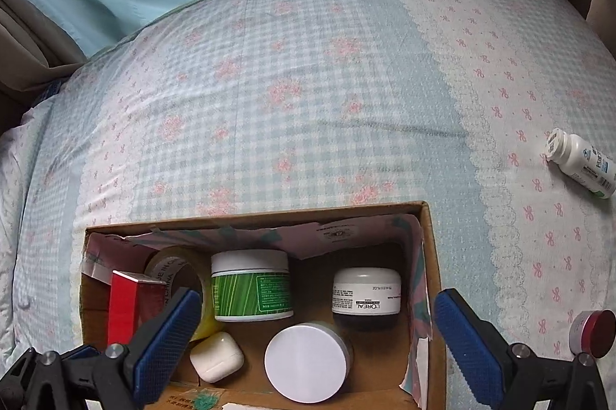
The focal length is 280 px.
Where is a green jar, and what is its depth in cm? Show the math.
Pixel: (251, 285)
Opposite edges: (248, 249), (254, 321)
Size in the image = sqrt((254 - 248)^2 + (321 - 249)^2) = 72 px
Physical size ≈ 5.5 cm
Distance from the camera = focal length * physical size / size in the image = 280 * 5.5 / 72 = 21.4 cm
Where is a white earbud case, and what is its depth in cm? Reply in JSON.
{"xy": [217, 356], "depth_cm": 23.2}
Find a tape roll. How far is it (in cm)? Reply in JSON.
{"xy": [172, 265], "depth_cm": 26.1}
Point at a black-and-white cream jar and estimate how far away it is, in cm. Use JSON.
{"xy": [366, 298], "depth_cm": 19.0}
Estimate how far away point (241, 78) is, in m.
0.336
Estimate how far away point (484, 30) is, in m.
0.288
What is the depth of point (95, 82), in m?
0.453
